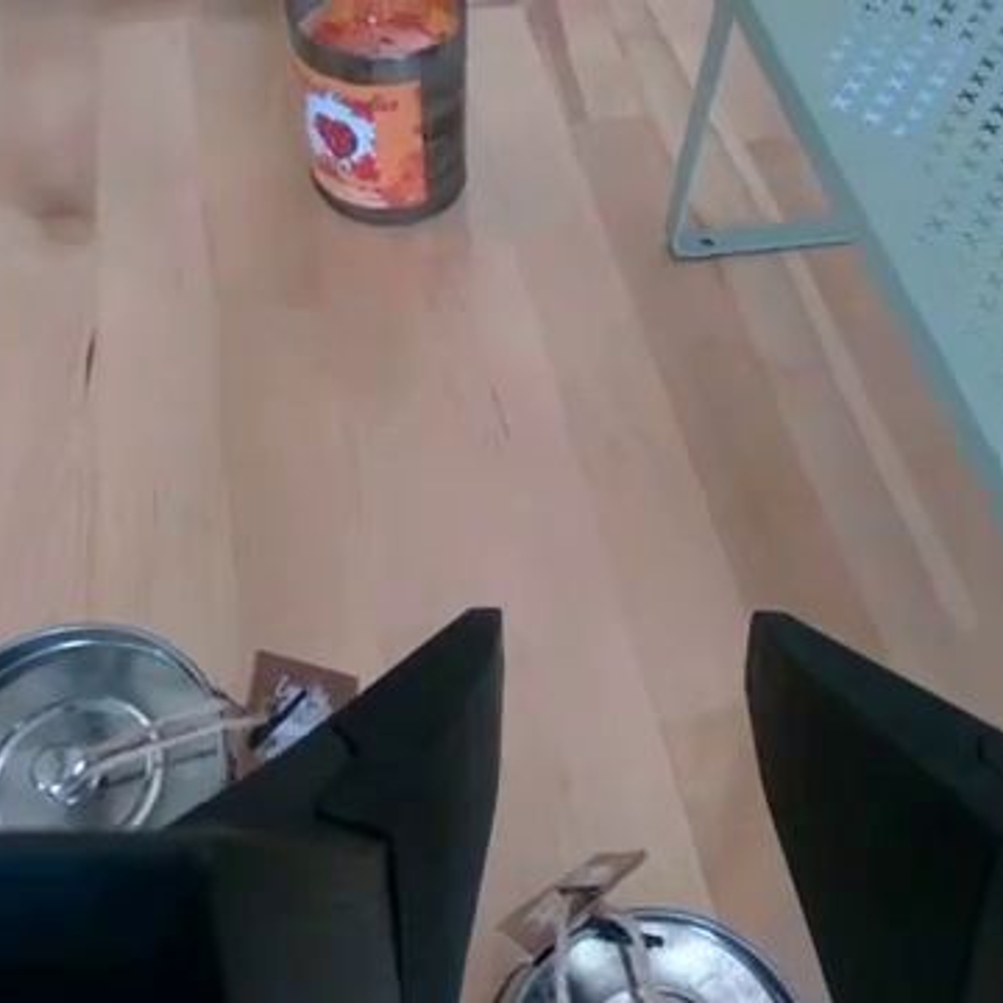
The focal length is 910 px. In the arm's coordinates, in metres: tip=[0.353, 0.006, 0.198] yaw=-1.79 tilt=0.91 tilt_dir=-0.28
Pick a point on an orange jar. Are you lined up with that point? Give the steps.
Orange jar: at (383, 104)
Going straight down, the gripper lands at: (529, 898)
Offset right in the image ~ -0.069 m
Offset up in the image ~ 0.296 m
Image right, in the arm's axes = (cos(yaw), sin(yaw)) = (cos(-1.79), sin(-1.79)) = (-0.217, -0.976)
Image up, in the arm's axes = (-sin(yaw), cos(yaw)) = (0.976, -0.217)
Move = offset right * image right + offset up * image up = -0.069 * (-0.217, -0.976) + 0.296 * (0.976, -0.217) = (0.304, 0.003) m
Goal = tip + move = (0.353, 0.006) + (0.304, 0.003) = (0.657, 0.009) m
Distance to move = sqrt(0.304**2 + 0.003**2) = 0.304 m
Lined up (within 0.02 m)? 0.304 >= 0.02, so no
